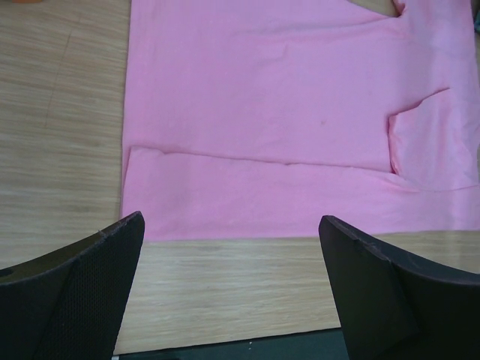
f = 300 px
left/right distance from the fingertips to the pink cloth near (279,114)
right: 2.2 inches
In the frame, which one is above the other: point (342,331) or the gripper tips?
the gripper tips
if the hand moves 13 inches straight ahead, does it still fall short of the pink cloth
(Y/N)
N
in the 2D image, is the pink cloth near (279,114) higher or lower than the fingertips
higher
